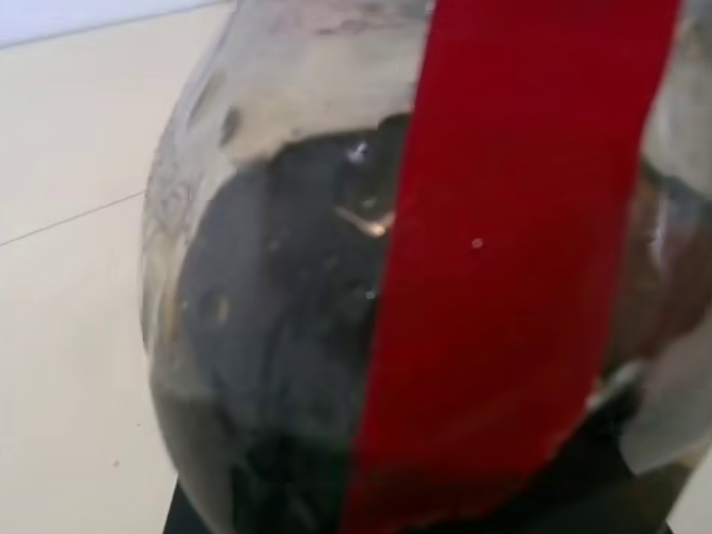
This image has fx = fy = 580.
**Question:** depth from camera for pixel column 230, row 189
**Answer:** 14.4 centimeters

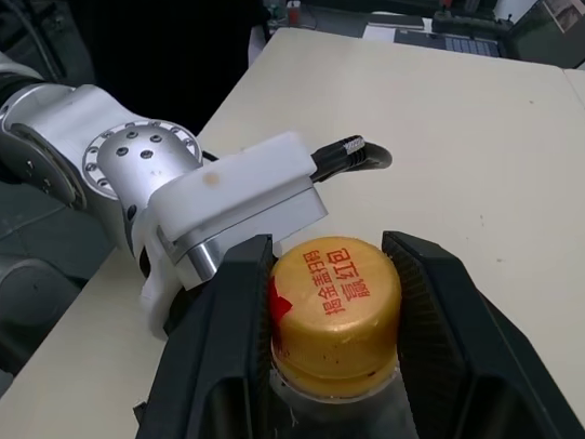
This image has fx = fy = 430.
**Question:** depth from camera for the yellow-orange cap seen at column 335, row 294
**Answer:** 8.1 centimeters

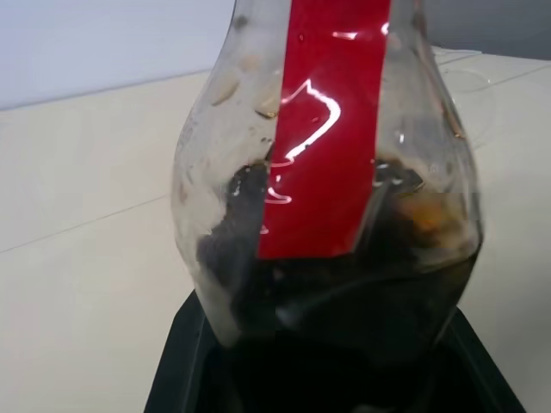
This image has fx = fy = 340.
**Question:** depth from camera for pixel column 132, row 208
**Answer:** 24.5 centimeters

